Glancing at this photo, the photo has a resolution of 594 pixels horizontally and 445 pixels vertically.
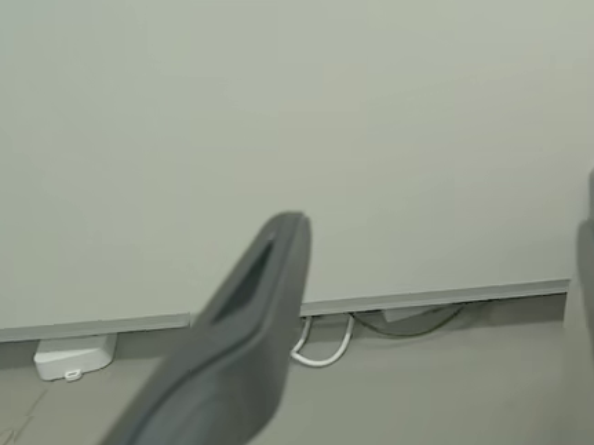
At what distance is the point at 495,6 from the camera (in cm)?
65.4

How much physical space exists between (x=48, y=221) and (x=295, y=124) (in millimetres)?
323

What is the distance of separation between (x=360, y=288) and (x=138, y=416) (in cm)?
77.8

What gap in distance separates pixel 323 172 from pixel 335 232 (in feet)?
0.26

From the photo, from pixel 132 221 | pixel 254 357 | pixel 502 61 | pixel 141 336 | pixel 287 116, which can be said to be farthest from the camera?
pixel 141 336

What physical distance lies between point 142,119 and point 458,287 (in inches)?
16.33

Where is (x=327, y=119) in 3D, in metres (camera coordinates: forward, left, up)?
(0.744, -0.033, 0.113)

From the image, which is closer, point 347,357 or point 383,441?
point 383,441

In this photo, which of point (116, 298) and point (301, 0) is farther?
point (116, 298)

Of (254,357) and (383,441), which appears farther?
(383,441)

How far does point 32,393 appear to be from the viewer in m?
0.96

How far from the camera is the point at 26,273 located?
91.0cm

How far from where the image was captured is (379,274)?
2.730ft

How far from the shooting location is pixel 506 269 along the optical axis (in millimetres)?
800

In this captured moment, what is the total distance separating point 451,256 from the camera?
2.639 feet

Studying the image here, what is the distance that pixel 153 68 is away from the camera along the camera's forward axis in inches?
29.55

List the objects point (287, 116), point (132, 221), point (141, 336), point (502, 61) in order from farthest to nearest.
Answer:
1. point (141, 336)
2. point (132, 221)
3. point (287, 116)
4. point (502, 61)

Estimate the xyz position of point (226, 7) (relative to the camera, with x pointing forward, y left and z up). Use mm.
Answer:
(706, 70, 218)

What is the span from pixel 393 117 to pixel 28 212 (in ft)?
1.46

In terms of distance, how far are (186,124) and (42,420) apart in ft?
1.36

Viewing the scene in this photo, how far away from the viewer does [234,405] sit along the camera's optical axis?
0.08 m

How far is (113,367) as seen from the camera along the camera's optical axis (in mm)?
965

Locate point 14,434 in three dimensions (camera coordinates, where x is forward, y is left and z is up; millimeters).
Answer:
(891, 330, -254)
